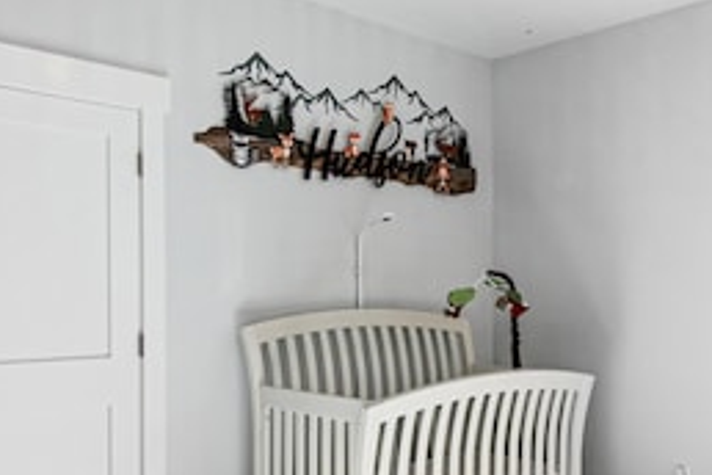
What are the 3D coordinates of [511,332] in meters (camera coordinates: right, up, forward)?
(0.82, -0.50, 3.99)

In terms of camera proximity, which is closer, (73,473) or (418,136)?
(73,473)

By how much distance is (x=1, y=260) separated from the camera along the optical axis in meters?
2.77

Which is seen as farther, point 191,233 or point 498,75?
point 498,75

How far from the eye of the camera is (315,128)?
355cm

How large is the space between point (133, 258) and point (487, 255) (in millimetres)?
1890

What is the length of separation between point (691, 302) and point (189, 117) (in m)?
2.20

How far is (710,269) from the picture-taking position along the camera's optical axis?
320 cm

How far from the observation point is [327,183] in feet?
11.8

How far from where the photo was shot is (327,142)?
3576 mm

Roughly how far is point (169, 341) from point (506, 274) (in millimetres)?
1797

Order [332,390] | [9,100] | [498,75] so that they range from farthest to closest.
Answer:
[498,75]
[332,390]
[9,100]

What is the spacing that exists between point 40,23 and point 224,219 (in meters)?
0.90

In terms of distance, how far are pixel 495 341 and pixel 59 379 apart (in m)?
2.18

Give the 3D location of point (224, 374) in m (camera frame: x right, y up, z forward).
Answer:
(-0.49, -0.55, 3.22)

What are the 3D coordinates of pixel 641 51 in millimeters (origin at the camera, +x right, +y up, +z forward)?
(1322, 852, 3541)

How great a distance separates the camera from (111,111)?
9.93ft

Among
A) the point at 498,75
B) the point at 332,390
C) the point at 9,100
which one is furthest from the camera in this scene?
the point at 498,75

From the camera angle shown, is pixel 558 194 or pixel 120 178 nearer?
pixel 120 178

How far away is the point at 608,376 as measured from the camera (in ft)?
11.8

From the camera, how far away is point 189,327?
3156 mm

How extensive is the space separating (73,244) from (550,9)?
217 centimetres

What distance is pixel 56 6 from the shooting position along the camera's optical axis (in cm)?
295
